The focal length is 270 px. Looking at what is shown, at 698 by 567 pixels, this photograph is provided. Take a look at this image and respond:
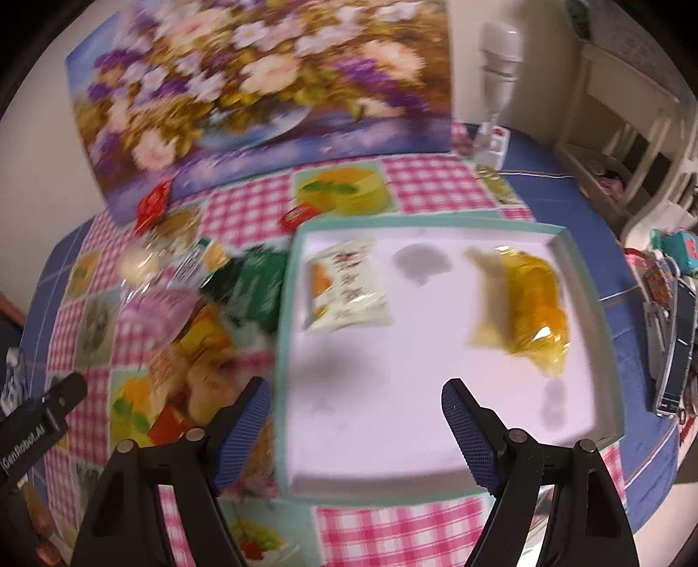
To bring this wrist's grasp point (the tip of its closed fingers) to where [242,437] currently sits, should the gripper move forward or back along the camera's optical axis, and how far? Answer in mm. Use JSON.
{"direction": "back", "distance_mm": 48}

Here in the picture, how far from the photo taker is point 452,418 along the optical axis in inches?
3.78

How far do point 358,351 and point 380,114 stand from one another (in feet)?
1.01

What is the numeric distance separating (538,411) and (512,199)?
10.24 inches

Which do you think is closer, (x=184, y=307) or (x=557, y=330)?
(x=557, y=330)

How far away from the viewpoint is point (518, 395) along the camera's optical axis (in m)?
0.18

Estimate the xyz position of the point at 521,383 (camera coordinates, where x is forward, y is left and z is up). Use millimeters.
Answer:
(186, -141, -64)

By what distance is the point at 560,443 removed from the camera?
6.17 inches

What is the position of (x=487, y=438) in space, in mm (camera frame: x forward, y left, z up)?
(70, -42, -41)

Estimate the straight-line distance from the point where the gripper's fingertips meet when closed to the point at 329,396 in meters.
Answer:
0.08

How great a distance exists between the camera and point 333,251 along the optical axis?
24.0cm

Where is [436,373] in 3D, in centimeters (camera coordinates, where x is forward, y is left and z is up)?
(19.8, -6.5, -5.2)

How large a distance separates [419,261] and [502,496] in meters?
0.22

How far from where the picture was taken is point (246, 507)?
0.517ft

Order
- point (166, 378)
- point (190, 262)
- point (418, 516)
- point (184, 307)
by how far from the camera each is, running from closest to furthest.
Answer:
point (418, 516), point (166, 378), point (184, 307), point (190, 262)

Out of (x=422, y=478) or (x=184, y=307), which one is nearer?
(x=422, y=478)

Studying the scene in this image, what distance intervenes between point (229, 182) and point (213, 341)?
0.27 m

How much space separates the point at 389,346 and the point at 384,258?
0.285 ft

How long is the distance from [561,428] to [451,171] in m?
0.33

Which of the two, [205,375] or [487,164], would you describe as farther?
[487,164]

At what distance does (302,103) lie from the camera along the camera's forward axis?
0.27 metres

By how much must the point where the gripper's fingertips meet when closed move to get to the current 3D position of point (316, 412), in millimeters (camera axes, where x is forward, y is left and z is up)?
(62, 29, -44)

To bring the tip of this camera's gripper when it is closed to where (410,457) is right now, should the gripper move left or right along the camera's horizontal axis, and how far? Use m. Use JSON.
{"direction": "right", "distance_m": 0.040}

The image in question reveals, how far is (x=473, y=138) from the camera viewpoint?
1.193ft

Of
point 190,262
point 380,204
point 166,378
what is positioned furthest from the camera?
point 380,204

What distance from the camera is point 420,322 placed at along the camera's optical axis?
0.22m

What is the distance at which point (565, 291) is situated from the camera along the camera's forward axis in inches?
8.72
